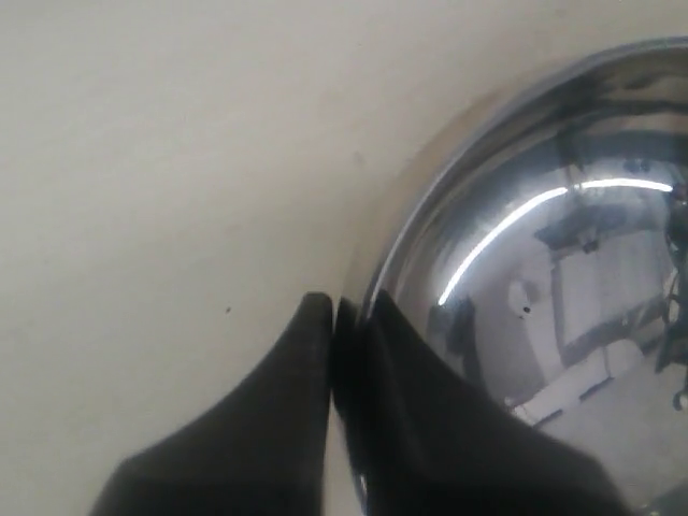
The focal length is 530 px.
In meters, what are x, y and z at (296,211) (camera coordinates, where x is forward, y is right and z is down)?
(0.174, -0.015, -0.007)

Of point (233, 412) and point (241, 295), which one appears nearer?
point (233, 412)

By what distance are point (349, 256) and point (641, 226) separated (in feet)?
0.287

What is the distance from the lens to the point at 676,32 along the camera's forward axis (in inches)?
6.98

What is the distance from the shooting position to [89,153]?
164 millimetres

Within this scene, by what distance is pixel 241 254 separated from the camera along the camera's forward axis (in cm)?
17.4

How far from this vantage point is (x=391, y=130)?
0.567 feet

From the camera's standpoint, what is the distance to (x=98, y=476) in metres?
0.180

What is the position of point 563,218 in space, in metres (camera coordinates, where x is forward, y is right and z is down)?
(0.151, 0.063, -0.004)

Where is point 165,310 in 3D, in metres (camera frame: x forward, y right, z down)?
(0.174, -0.058, 0.025)

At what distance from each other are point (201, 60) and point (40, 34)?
4.7cm

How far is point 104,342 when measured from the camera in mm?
173

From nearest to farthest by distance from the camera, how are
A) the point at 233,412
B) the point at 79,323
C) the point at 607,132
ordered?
the point at 233,412 → the point at 607,132 → the point at 79,323

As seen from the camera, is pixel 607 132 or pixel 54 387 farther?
pixel 54 387

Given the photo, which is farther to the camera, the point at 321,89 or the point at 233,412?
the point at 321,89

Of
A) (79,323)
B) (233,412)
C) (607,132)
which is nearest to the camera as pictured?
(233,412)

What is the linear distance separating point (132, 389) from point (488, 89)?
0.503 ft

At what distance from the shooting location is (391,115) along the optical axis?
172mm

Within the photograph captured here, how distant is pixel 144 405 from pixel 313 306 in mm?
94

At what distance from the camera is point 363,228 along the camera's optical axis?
17.7 centimetres

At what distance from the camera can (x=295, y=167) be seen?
0.172 m

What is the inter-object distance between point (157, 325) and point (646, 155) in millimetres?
158

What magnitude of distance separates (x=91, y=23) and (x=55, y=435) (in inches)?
5.20
